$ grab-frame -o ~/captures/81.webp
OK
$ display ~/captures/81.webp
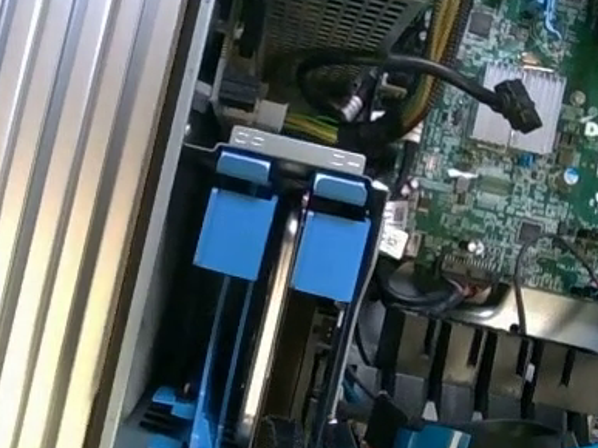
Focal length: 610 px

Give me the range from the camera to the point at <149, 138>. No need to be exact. about 35 cm
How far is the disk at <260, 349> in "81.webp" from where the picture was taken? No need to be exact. about 21 cm
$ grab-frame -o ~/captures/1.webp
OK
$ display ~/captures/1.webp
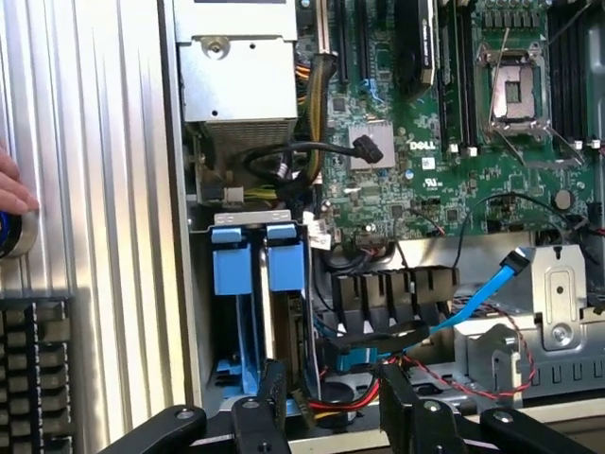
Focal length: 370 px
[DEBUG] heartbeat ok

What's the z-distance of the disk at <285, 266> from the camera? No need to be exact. about 22 cm
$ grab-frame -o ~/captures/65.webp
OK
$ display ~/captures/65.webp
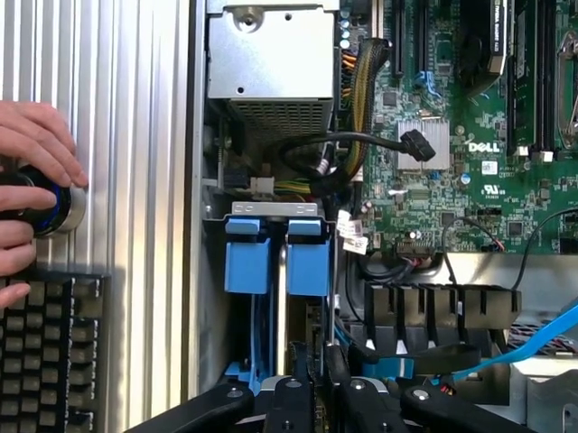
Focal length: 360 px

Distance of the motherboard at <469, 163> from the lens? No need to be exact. about 31 cm
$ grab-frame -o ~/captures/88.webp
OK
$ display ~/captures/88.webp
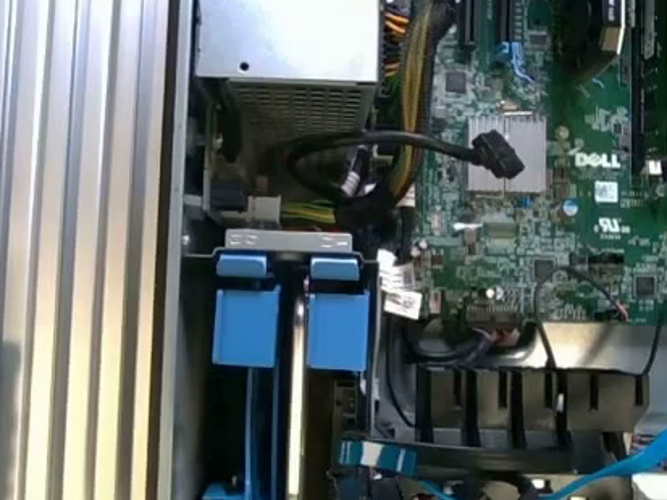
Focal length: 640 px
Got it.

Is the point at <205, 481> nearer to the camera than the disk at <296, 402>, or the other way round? the disk at <296, 402>
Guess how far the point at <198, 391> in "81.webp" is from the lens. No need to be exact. about 23 cm
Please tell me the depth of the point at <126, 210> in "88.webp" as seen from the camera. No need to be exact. about 38 cm
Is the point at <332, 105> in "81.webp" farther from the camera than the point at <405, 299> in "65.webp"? yep
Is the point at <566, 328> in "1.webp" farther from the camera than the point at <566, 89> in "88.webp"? nope
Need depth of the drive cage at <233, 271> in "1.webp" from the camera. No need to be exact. about 22 cm
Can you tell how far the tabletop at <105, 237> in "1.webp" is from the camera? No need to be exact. about 36 cm
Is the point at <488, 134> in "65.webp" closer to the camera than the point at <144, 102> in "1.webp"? yep
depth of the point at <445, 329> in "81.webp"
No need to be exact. about 27 cm
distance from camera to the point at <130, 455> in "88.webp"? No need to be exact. about 37 cm
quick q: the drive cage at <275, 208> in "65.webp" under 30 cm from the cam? yep
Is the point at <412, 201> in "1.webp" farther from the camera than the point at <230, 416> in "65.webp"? yep
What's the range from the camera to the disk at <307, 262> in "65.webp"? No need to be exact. about 18 cm
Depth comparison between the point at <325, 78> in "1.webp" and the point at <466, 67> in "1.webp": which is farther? the point at <466, 67> in "1.webp"
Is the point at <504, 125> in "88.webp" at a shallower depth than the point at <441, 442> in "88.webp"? nope
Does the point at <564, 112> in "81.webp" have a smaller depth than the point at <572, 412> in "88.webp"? nope
